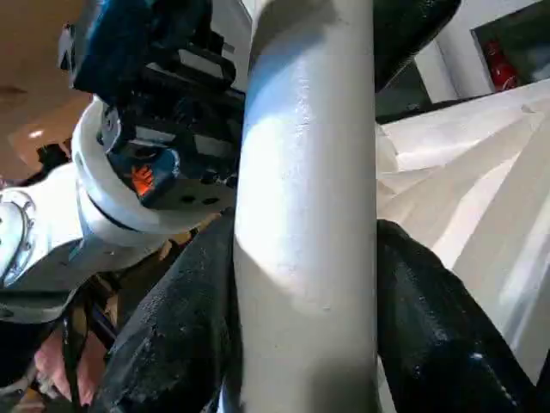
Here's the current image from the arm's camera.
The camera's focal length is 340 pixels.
What's the camera depth reading for the spot seen at x=309, y=216? Reply in plain English.
The camera sees the spot seen at x=309, y=216 at a depth of 89 mm.
Let me know whether point x=290, y=342 is farther from the camera than 160 mm. Yes or no?
No.
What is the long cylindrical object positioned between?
It is between the dark fingers of the gripper.
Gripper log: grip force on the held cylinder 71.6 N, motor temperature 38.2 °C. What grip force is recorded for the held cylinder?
The recorded grip force is 71.6 N.
How far back from the lens is point x=285, y=318? Reply in plain English.
Seen from the camera, point x=285, y=318 lies at a depth of 84 mm.
how far the spot seen at x=309, y=216 from point x=293, y=290
Reply in plain English.
A string stretched from the spot seen at x=309, y=216 to point x=293, y=290 would measure 20 mm.
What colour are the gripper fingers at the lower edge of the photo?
Black
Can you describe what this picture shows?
A close-up from a robot's wrist camera shows a smooth, pale cylindrical object between dark gripper fingers, with a white robotic arm on the left and pale folded material on the right.
